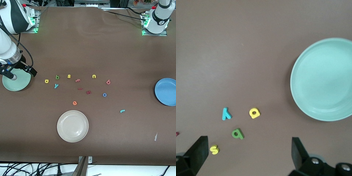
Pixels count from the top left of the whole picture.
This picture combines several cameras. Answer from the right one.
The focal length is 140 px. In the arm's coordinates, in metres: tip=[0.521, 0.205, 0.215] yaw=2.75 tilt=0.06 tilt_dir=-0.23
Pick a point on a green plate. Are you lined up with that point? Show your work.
Green plate: pixel (332, 78)
Where the gripper would land: (260, 100)
Error right in the picture ≈ 0.184 m
Error up in the picture ≈ 0.057 m
Picture right, in the arm's axes = (cos(yaw), sin(yaw)) = (cos(2.75), sin(2.75)) = (-0.924, 0.382)
Picture up, in the arm's axes = (-sin(yaw), cos(yaw)) = (-0.382, -0.924)
Move = error right * picture right + error up * picture up = 0.184 * (-0.924, 0.382) + 0.057 * (-0.382, -0.924) = (-0.192, 0.018) m
Target = tip + move = (0.521, 0.205) + (-0.192, 0.018) = (0.329, 0.223) m
Distance to move = sqrt((-0.192)^2 + 0.018^2) = 0.193 m
Lined up (within 0.02 m)? 0.193 >= 0.02, so no
